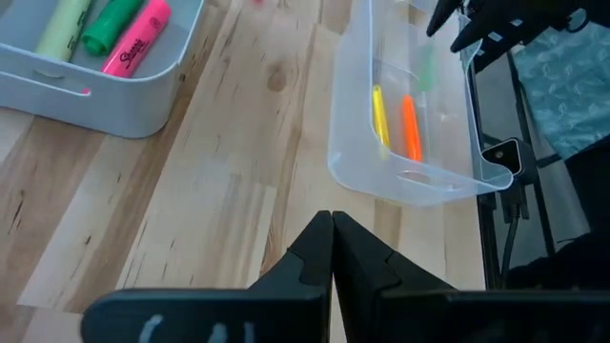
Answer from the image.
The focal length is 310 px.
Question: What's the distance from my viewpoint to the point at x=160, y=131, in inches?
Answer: From the lens, the point at x=160, y=131 is about 9.2 in away.

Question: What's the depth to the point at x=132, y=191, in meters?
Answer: The point at x=132, y=191 lies at roughly 0.212 m from the camera.

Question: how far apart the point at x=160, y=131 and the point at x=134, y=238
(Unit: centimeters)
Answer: The distance of the point at x=160, y=131 from the point at x=134, y=238 is about 8.2 cm.

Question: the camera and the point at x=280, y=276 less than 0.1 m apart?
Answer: yes

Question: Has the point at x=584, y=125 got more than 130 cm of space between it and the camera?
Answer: yes

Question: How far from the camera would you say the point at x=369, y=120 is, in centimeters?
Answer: Along the camera's viewing axis, the point at x=369, y=120 is 21.2 cm out.

